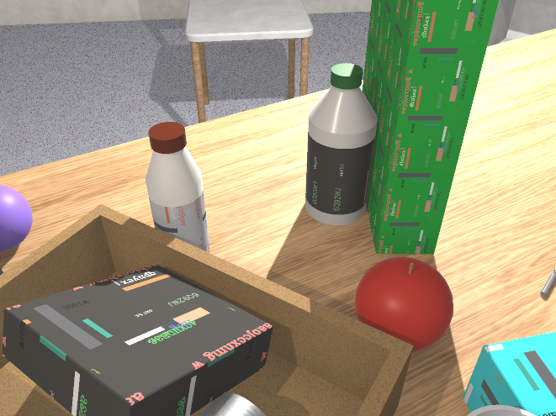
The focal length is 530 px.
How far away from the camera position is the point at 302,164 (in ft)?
2.185

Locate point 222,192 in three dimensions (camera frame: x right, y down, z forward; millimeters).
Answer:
(-65, -18, 619)

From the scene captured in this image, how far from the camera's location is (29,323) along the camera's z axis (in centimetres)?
32.8

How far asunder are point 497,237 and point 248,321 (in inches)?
12.30

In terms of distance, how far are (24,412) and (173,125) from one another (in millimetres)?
252

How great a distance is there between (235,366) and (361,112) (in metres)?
0.271

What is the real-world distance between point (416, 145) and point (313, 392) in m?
0.223

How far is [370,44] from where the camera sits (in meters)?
0.574

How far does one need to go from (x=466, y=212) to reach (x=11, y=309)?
46.3 centimetres

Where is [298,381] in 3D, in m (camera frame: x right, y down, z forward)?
(0.016, 0.139, 0.419)

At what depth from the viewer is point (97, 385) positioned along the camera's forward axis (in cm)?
29.1

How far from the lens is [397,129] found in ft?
1.464

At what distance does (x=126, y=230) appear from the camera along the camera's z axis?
1.508 feet

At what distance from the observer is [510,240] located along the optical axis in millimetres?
554

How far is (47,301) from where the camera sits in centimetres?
35.7

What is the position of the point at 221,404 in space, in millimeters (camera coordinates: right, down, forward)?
(-37, 128, 342)

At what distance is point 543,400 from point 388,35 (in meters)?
0.321

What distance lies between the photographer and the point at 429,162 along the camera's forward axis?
46.8 centimetres
